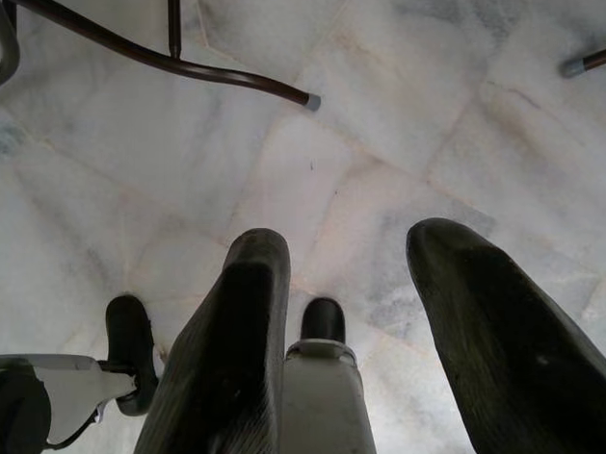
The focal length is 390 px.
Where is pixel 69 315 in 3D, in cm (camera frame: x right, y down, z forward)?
(-40.2, 15.2, 67.3)

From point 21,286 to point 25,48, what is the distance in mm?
425

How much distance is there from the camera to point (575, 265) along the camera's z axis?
62.6 centimetres

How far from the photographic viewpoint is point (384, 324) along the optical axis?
0.635m

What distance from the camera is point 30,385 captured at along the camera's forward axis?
353 mm

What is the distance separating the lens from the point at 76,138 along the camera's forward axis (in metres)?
0.689

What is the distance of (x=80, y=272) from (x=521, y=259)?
0.743 metres

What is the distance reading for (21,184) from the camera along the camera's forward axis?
0.689 m

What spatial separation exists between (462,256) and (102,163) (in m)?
0.728

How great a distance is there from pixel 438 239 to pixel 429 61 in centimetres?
66.0

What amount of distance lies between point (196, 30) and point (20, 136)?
1.198 feet

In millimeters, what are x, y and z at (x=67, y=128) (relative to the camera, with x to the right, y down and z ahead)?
(-418, -175, 690)

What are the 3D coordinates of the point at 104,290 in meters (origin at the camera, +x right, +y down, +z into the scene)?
(-0.342, 0.109, 0.672)

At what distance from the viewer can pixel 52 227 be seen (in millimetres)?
683

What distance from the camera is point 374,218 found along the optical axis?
0.648 m

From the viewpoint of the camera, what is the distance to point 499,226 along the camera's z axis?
2.089 ft

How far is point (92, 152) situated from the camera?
2.251 feet

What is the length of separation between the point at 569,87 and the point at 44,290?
3.137 ft
